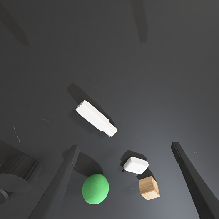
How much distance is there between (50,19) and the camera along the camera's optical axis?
0.11 m

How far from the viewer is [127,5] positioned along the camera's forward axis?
0.10 metres

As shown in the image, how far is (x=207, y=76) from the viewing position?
0.12 m

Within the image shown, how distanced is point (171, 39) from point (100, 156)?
0.18 metres

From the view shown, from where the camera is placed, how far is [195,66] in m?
0.12

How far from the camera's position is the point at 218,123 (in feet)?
0.49

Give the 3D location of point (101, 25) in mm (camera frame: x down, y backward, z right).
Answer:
(-73, -112, -6)

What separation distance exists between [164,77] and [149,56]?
0.03 meters

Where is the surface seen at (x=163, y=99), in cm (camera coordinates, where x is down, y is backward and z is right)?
(-1.2, -14.1, 6.5)

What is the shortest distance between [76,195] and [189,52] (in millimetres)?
319

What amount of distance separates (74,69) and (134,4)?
0.260ft

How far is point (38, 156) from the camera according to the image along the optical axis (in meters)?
0.21

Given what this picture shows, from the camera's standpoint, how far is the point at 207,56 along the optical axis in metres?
0.11

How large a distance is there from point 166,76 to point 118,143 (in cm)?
11.3

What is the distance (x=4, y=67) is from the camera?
5.55 inches

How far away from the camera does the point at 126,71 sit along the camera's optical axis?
0.424 feet

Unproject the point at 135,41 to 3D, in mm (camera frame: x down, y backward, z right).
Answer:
(-64, -114, 25)
